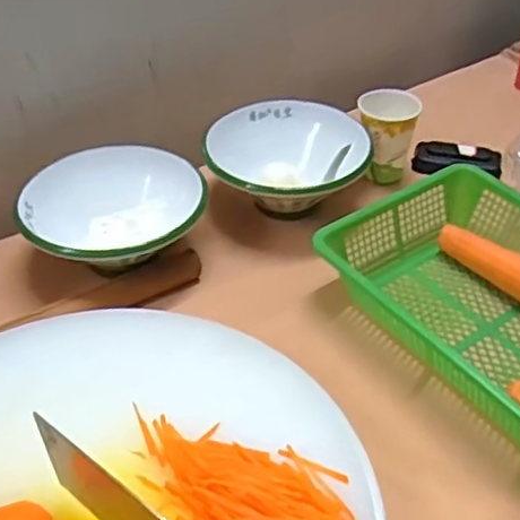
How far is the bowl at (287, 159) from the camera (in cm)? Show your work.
Opposite edges: (202, 151), (372, 151)
Actual span ≈ 19.5 cm
Span in the image = 372 − 202 = 170 px
Focal length ≈ 680 px
Depth = focal length × actual span / span in the image = 680 × 19.5 / 170 = 78.0 cm
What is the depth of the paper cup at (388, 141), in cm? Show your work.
Opposite edges: (389, 88), (389, 185)
Actual span ≈ 11.6 cm
Span in the image = 185 − 88 = 97 px
Depth = focal length × actual span / span in the image = 680 × 11.6 / 97 = 81.3 cm
